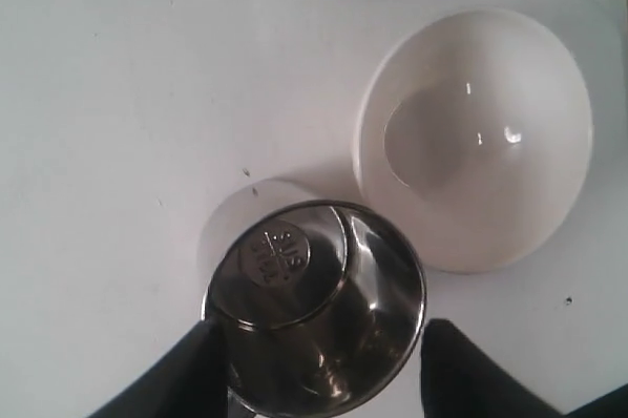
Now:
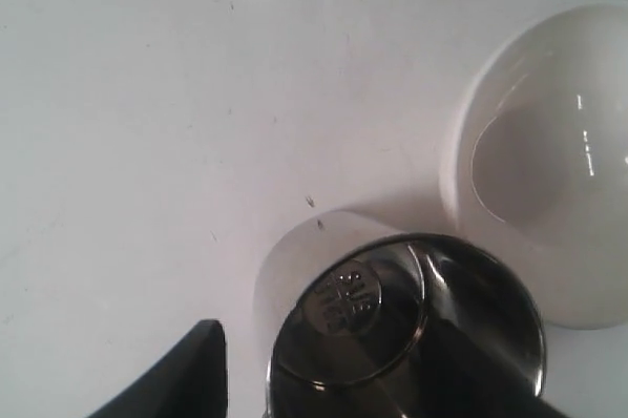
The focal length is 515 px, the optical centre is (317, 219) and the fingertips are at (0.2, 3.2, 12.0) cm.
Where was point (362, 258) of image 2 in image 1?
[289, 220]
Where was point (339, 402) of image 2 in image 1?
[269, 341]
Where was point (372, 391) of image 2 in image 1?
[297, 332]
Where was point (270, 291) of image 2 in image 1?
[209, 250]
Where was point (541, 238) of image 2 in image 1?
[439, 202]
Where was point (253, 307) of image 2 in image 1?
[197, 263]
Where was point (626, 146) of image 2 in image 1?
[505, 126]
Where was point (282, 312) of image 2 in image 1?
[215, 264]
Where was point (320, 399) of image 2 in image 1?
[252, 338]
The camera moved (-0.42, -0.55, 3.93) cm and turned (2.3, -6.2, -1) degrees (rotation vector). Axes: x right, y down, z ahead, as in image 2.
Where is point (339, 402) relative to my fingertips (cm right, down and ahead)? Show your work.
Same point in image 1: (269, 341)
Lens distortion: small
Without the rotation = (269, 341) rotated by (-2.3, 6.2, 1) degrees = (322, 362)
Shift in y = 362 - 402 = -40 px
Pixels from centre = 362 - 219 = 143 px
Depth = (focal length × move down - pixels from centre × move ahead) / shift = (515 × (-0.55) - 143 × 3.93) / (-40) = (-283.25 - 561.99) / (-40) = -845.24 / (-40) = 21.1 cm
Right of the camera = (x - centre x) × depth / focal length = (339 - 317) × 21.1 / 515 = 0.9 cm
Down from the camera = (y - centre y) × depth / focal length = (402 - 219) × 21.1 / 515 = 7.5 cm
From the fingertips = (right, down, depth) - fingertips = (0.9, 7.5, 21.1) - (0.2, 3.2, 12.0) = (0.7, 4.3, 9.1) cm
Between the fingers? no
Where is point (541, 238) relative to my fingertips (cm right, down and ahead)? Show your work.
Same point in image 1: (439, 202)
Lens distortion: small
Without the rotation = (439, 202) rotated by (-2.3, 6.2, 1) degrees = (500, 225)
Shift in x = 500 - 541 = -41 px
Pixels from centre = 500 - 317 = 183 px
Depth = (focal length × move right - pixels from centre × move ahead) / shift = (515 × (-0.42) - 183 × 3.93) / (-41) = (-216.3 - 719.19) / (-41) = -935.49 / (-41) = 22.8 cm
Right of the camera = (x - centre x) × depth / focal length = (541 - 317) × 22.8 / 515 = 9.9 cm
Down from the camera = (y - centre y) × depth / focal length = (238 - 219) × 22.8 / 515 = 0.8 cm
From the fingertips = (right, down, depth) - fingertips = (9.9, 0.8, 22.8) - (0.2, 3.2, 12.0) = (9.7, -2.4, 10.8) cm
Between the fingers? no
